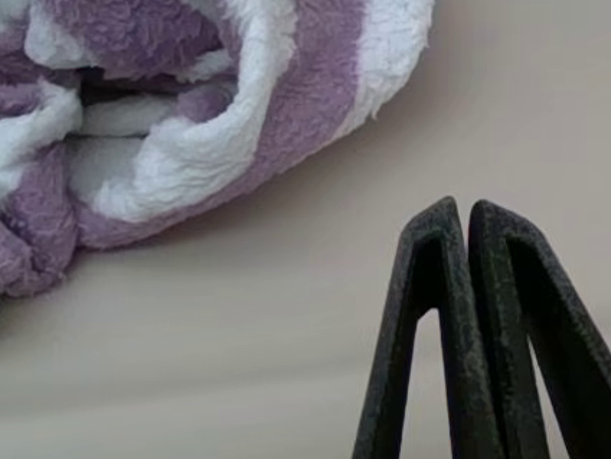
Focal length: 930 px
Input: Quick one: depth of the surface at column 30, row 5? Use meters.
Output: 0.228 meters.
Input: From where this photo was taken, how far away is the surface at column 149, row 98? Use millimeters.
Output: 243 millimeters.
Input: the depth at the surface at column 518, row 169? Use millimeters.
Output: 233 millimeters.
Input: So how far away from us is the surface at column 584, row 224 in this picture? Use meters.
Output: 0.217 meters.
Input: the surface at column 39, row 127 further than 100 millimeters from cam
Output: Yes.
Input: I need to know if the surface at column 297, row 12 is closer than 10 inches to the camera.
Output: Yes.
